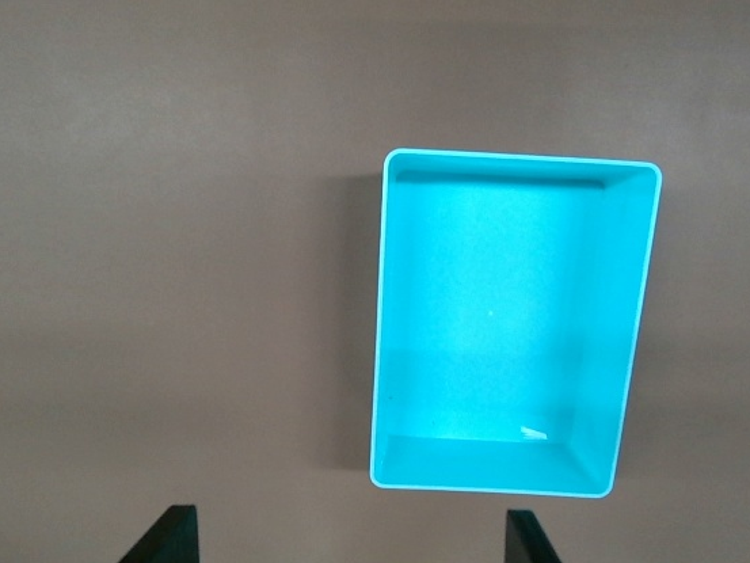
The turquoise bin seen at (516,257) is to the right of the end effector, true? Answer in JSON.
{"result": true}
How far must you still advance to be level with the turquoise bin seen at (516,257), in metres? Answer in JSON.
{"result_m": 0.408}
